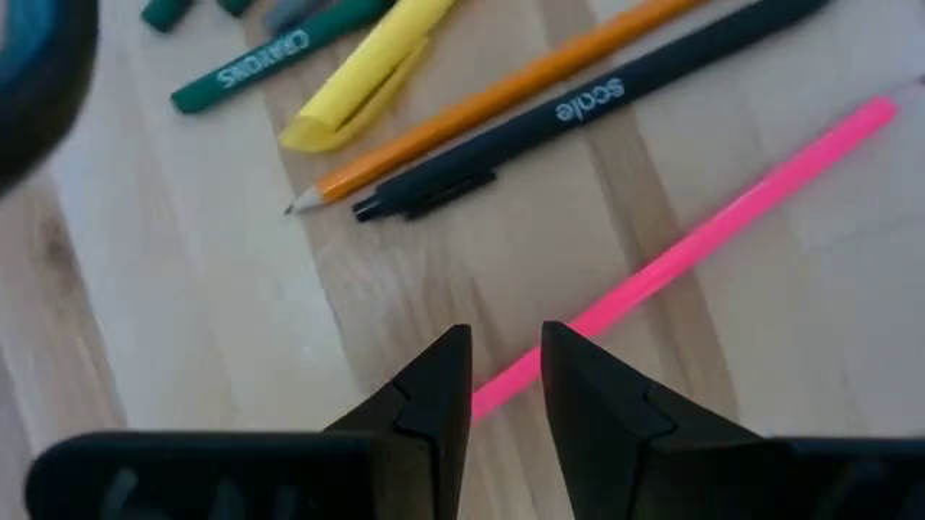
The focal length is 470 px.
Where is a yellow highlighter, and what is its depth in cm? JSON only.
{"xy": [367, 72], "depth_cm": 13.7}
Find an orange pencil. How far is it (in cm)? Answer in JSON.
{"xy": [505, 96], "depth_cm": 13.5}
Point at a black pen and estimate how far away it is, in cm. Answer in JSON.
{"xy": [607, 106], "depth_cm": 12.7}
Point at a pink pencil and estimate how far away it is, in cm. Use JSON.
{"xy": [694, 247], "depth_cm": 12.7}
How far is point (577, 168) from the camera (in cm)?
13.5
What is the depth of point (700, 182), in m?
0.130
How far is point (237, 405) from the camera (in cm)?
15.5
